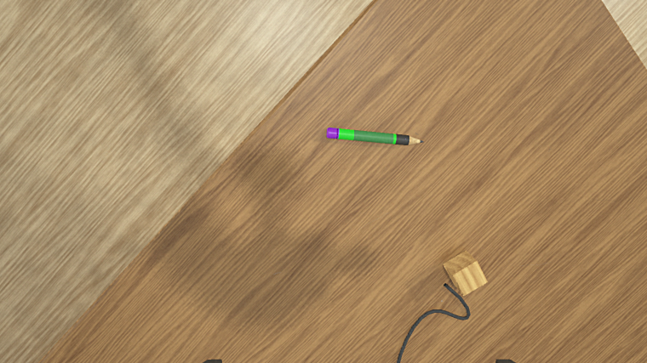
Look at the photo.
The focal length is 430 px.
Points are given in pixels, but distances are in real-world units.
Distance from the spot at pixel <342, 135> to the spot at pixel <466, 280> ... 7.1 in
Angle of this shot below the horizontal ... 75 degrees
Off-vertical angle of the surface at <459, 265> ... 1 degree
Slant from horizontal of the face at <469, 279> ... 0 degrees
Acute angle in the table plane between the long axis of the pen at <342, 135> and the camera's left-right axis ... 5 degrees
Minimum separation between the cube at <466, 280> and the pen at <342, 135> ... 4.7 in
